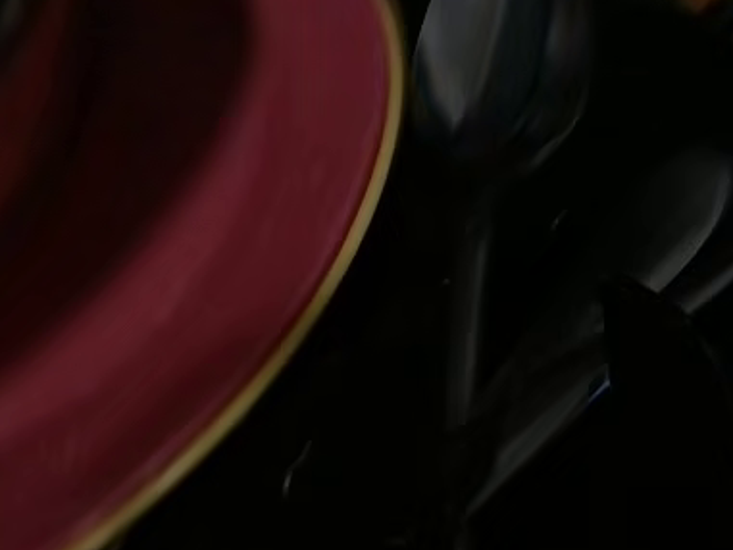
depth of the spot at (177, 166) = 18.9 cm
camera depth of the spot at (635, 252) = 12.6 cm
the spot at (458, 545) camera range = 7.4 cm
